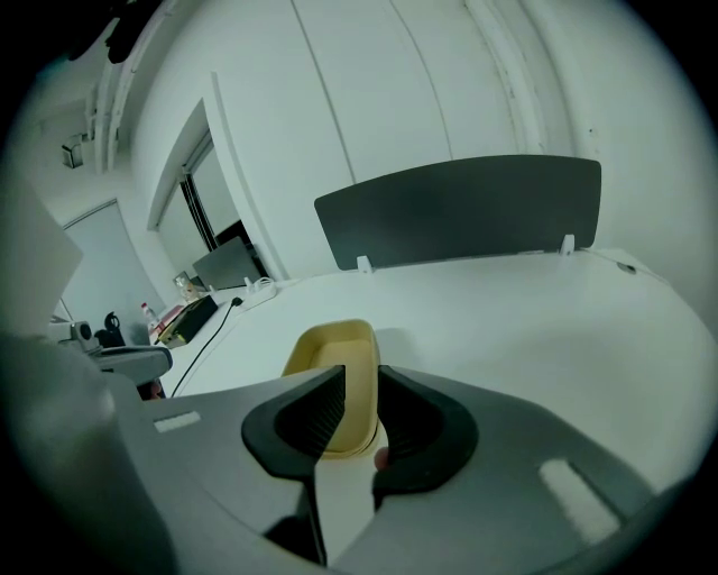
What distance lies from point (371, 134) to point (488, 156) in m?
0.32

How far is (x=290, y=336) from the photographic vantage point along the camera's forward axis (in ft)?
1.19

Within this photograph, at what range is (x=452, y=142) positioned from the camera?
348 millimetres

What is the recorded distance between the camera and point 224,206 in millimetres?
889

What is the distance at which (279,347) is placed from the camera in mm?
339

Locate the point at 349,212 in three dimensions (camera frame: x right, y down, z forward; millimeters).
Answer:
(-30, -194, 432)

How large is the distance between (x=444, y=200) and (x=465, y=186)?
5.5 cm

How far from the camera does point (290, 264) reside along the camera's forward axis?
2.468 ft

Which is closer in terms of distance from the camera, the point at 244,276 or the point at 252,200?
the point at 252,200

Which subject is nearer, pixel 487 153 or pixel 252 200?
pixel 487 153

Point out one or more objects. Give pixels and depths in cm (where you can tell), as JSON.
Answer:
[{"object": "dark divider panel", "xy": [460, 207], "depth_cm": 34.0}, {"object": "container", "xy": [333, 361]}]

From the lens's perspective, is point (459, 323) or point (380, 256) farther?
point (380, 256)

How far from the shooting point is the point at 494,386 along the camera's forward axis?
16.0cm

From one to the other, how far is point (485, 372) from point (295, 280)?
25.91 inches

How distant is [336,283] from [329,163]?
39.3 centimetres

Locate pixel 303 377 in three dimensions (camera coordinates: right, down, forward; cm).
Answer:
(-3.2, 5.2, 8.5)

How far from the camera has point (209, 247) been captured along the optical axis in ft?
3.64

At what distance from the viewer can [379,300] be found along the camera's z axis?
15.17 inches
